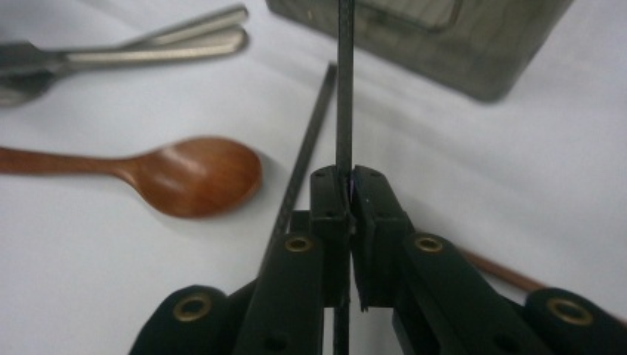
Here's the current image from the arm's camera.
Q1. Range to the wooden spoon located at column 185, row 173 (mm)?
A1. About 152 mm.

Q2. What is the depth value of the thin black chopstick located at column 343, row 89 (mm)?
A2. Approximately 104 mm.

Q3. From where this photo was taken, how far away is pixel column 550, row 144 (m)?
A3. 0.145 m.

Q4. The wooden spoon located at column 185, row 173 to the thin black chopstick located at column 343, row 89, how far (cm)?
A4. Approximately 8.9 cm.

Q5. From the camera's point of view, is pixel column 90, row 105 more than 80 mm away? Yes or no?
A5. yes

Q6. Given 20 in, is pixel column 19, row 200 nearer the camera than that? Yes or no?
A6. yes

